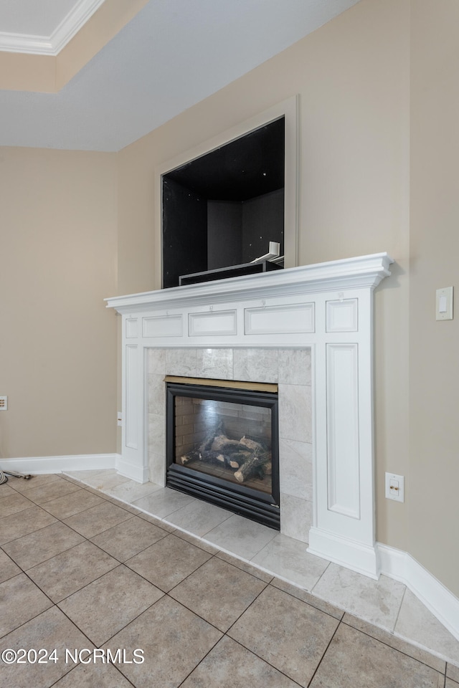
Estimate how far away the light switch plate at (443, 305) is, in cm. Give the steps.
Opposite edges: (445, 287), (444, 320)
Real size ≈ 13.2 cm
Size in pixels = sqrt((445 - 444)^2 + (320 - 287)^2) = 33 px
Focal length ≈ 340 px
Distance from the camera = focal length * real size / size in pixels = 340 * 13.2 / 33 = 136.0 cm
